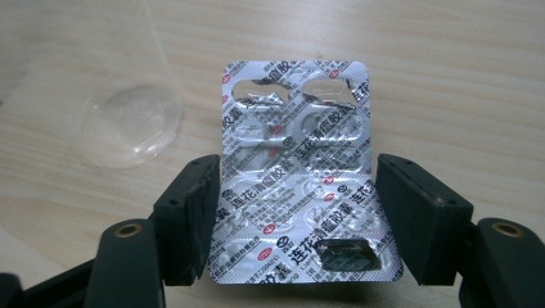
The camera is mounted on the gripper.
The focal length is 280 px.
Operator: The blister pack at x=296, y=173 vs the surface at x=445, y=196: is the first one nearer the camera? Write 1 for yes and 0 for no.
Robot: 0
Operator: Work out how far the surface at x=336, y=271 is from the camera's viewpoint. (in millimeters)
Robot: 72
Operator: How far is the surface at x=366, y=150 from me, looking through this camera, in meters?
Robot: 0.087
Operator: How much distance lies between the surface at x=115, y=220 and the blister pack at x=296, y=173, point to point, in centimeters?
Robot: 7.8
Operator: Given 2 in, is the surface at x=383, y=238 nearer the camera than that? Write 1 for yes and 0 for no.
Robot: 0
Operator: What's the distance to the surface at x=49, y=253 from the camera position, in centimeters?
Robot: 10.6
